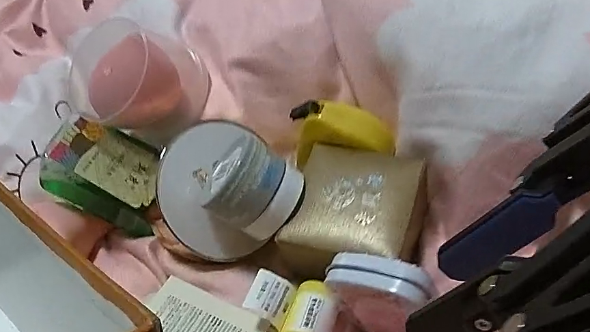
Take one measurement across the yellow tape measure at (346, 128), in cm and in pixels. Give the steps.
Real span ≈ 4.5 cm
Opposite edges: (297, 135), (384, 123)
Span in pixels = √((384 − 297)² + (135 − 123)²) = 88 px
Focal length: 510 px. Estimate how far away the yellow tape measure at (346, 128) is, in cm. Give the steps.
Distance from the camera = focal length × real span / span in pixels = 510 × 4.5 / 88 = 26.1 cm
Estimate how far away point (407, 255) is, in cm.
23.1
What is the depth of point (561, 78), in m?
0.208
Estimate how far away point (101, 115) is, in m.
0.252
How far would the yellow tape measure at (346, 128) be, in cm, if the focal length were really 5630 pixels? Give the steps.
Distance from the camera = focal length × real span / span in pixels = 5630 × 4.5 / 88 = 287.9 cm
